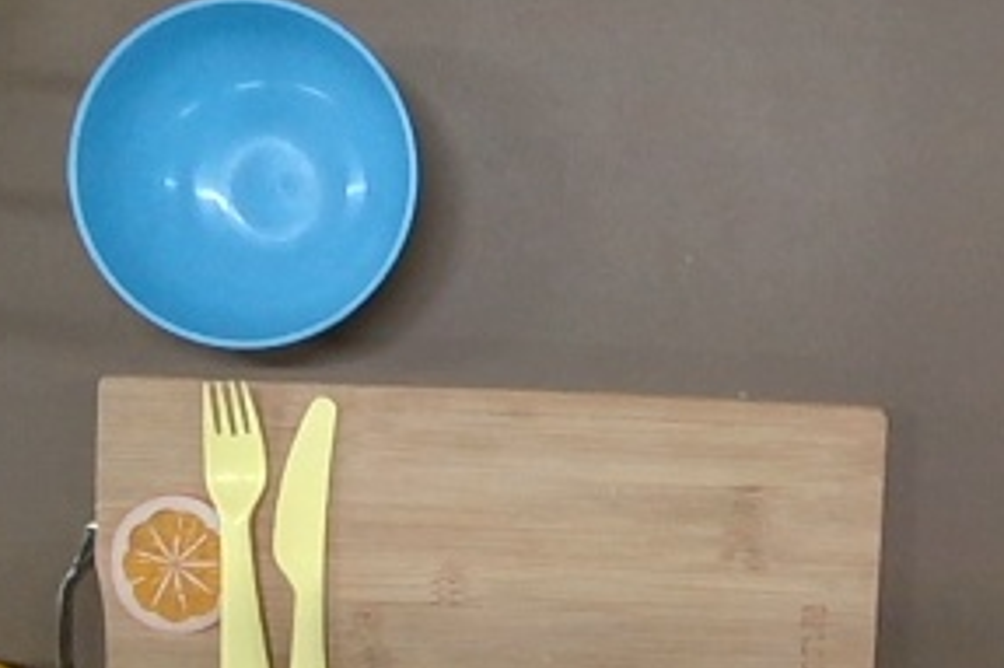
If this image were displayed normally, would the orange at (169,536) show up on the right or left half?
left
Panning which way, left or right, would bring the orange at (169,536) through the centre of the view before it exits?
left
